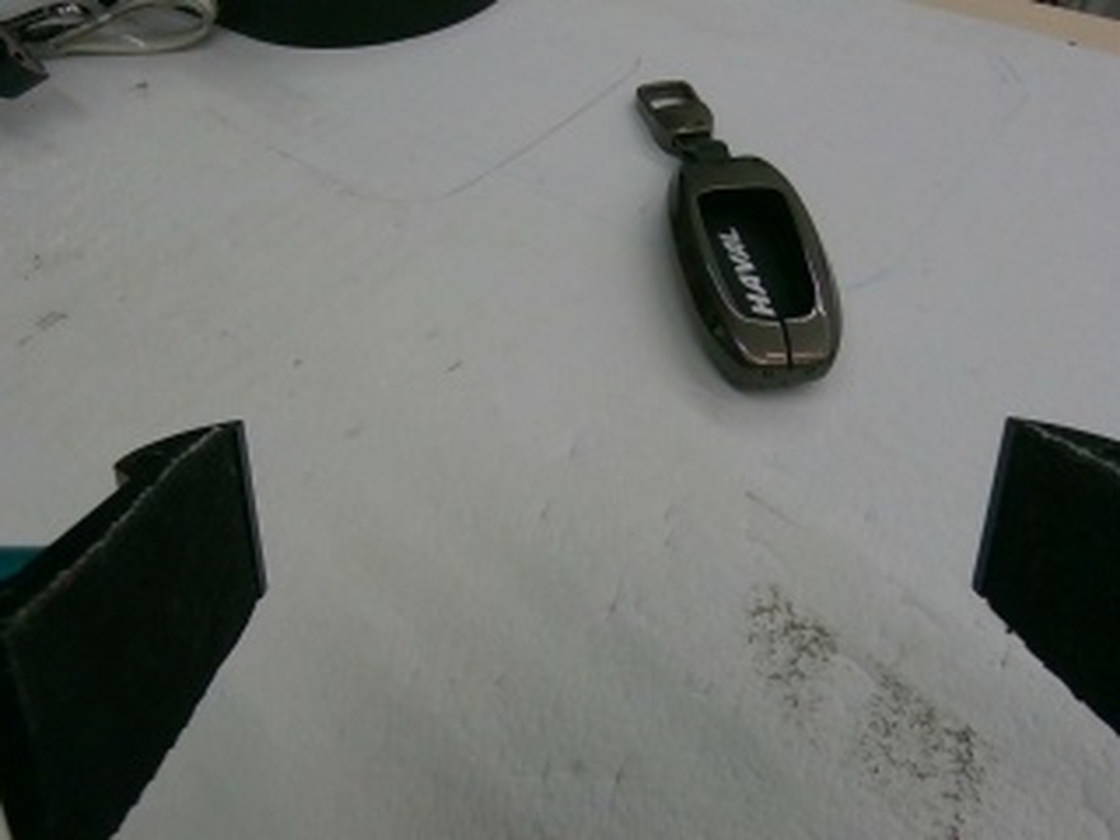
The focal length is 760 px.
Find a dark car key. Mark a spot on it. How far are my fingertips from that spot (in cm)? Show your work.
Where the fingertips would meet: pixel (595, 463), depth ~ 11.2 cm
Dark car key: pixel (754, 264), depth ~ 20.8 cm
Ahead = object depth - fingertip depth = 20.8 - 11.2 = 9.6 cm
Right of the fingertips ~ 5.1 cm
Down from the fingertips ~ -4.9 cm
Straight-line distance = sqrt(ahead**2 + right**2 + down**2) = sqrt(9.6**2 + 5.1**2 + (-4.9)**2) = 11.9 cm
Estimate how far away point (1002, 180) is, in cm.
24.6
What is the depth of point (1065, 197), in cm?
23.8
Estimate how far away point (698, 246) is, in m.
0.21
